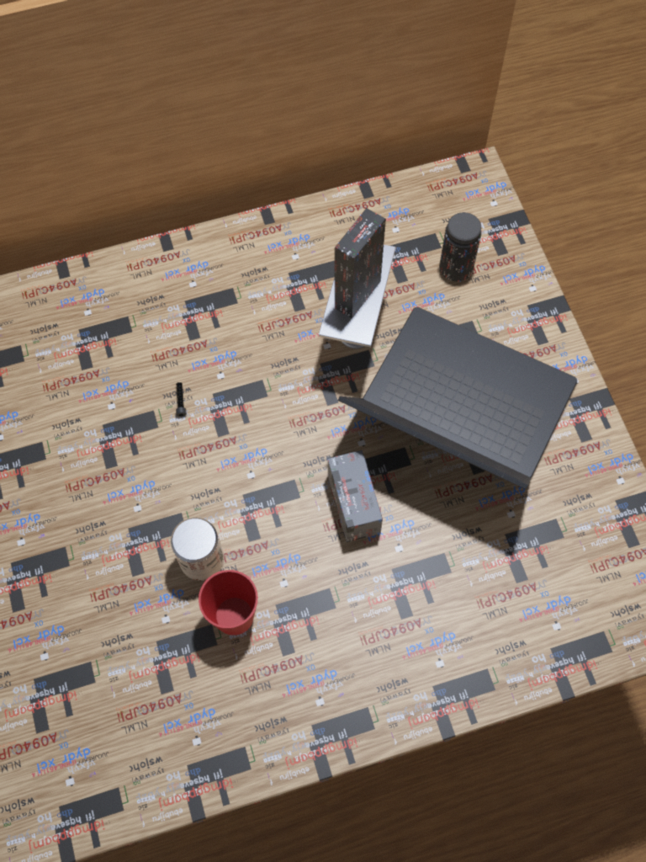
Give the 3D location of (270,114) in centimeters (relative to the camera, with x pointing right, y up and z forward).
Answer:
(-9.3, 56.1, 185.8)

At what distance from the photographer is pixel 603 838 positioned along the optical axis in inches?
86.50

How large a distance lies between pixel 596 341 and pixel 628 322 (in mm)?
103

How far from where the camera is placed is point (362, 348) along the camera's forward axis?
188.2 cm

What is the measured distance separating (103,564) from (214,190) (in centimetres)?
74.9

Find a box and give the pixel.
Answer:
[358,263]

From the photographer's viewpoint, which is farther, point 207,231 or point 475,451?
point 207,231

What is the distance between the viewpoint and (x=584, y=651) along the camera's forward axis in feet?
5.450

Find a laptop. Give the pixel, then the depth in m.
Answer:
(468, 396), 1.829 m

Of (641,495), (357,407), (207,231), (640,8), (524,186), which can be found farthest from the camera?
(640,8)

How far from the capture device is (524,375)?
1.845 meters

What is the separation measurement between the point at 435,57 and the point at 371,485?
77.6 centimetres

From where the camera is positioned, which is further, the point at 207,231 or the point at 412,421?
the point at 207,231

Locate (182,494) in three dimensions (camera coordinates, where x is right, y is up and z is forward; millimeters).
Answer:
(-239, -108, 1773)

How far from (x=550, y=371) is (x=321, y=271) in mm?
459

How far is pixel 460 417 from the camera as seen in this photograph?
5.947 ft

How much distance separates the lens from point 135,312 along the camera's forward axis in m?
1.916

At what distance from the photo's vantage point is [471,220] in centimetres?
182.7

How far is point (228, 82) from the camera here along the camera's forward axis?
1756 mm
